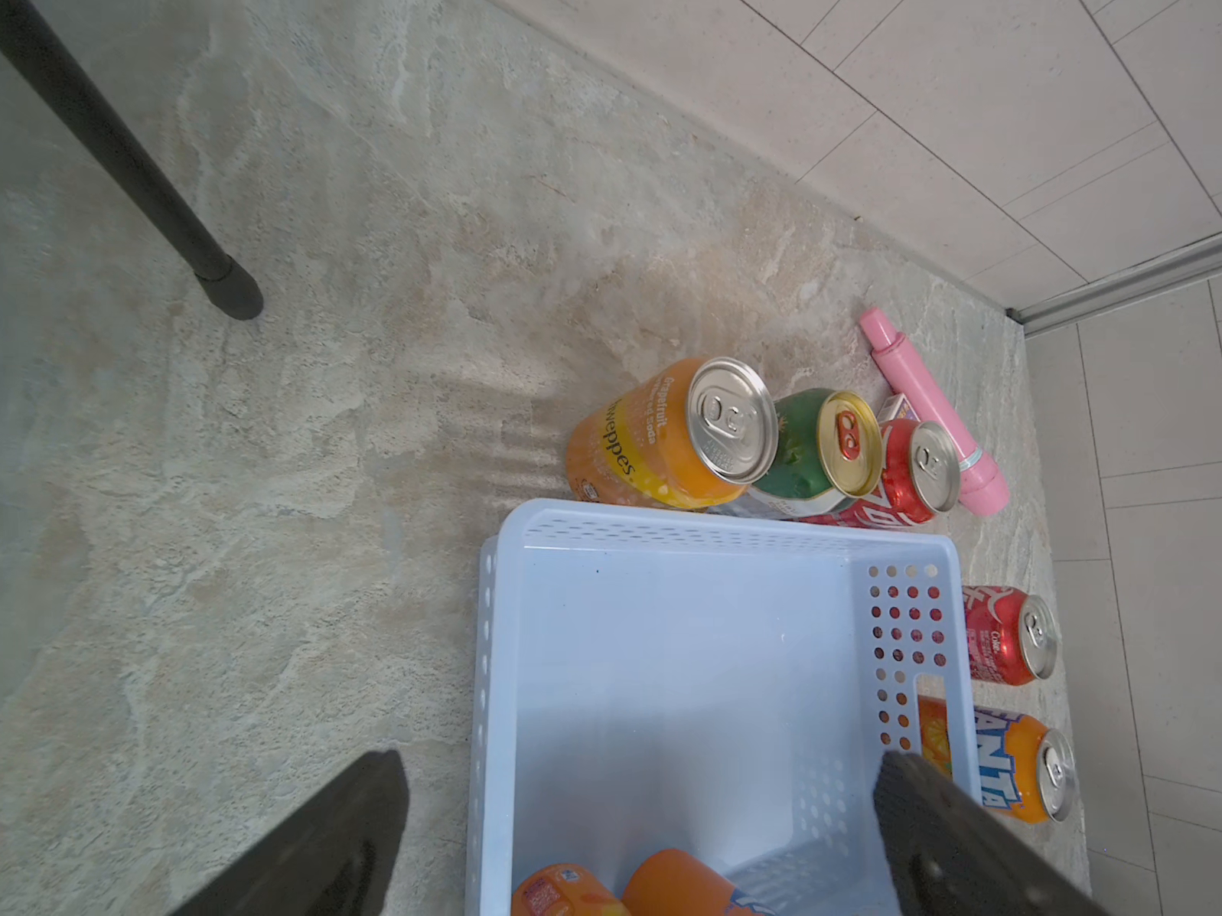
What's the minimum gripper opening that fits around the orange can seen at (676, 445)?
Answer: 5.9 centimeters
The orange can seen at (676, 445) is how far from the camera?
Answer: 21.3 centimeters
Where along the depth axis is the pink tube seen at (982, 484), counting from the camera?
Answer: 49.3 centimeters
